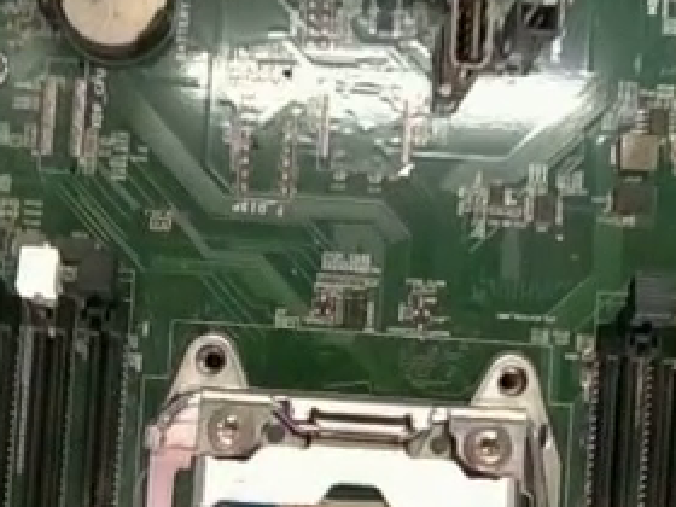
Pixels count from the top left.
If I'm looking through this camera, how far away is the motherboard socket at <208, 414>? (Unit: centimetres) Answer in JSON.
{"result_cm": 17.0}
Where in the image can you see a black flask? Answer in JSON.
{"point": null}
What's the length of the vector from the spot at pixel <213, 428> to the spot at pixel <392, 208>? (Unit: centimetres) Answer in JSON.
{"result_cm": 5.3}
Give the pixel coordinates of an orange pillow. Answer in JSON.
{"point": null}
